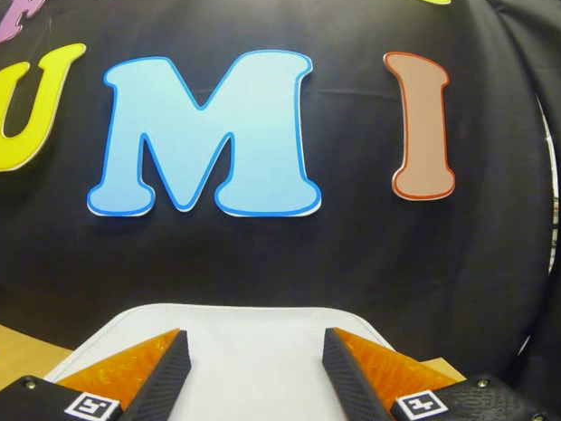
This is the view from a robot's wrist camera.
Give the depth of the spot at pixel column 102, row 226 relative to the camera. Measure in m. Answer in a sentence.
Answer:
The range from the camera to the spot at pixel column 102, row 226 is 0.385 m.
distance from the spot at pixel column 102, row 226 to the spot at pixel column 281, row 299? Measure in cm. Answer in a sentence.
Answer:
The distance of the spot at pixel column 102, row 226 from the spot at pixel column 281, row 299 is about 30.7 cm.
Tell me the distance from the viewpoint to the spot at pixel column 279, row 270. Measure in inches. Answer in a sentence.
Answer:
From where the picture was taken, the spot at pixel column 279, row 270 is about 16.5 in away.
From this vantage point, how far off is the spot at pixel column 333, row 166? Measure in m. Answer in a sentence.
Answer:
The spot at pixel column 333, row 166 is at a depth of 0.408 m.
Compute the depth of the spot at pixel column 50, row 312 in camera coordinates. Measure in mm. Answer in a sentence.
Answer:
The range from the camera to the spot at pixel column 50, row 312 is 398 mm.
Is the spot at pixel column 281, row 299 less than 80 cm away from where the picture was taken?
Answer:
yes
